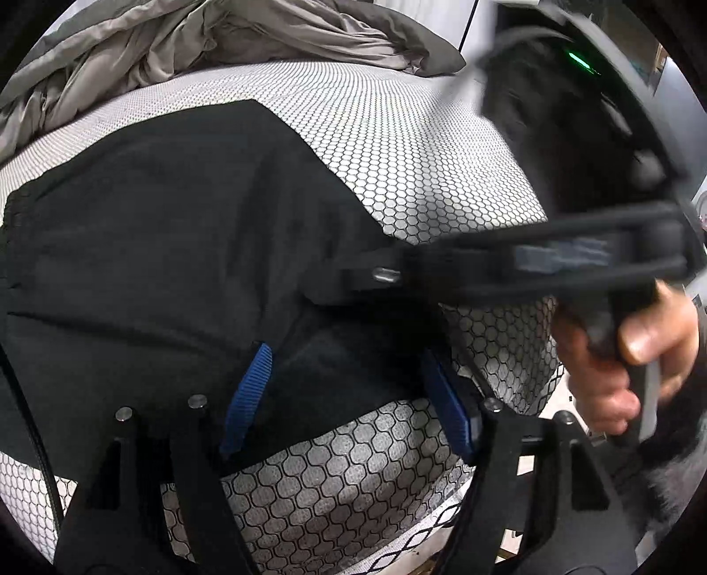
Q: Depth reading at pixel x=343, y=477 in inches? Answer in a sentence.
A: I'd say 4 inches.
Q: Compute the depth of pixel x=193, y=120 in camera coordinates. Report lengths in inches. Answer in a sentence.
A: Pixel x=193, y=120 sits about 8 inches away.
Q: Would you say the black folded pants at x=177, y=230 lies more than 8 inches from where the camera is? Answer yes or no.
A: No.
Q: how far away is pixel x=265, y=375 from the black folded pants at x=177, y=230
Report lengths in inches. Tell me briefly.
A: roughly 4 inches
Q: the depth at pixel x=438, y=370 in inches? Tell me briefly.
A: Around 4 inches.
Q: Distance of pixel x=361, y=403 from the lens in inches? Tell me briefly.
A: Roughly 5 inches from the viewpoint.
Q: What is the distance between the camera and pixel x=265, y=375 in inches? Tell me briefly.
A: 4 inches or so.
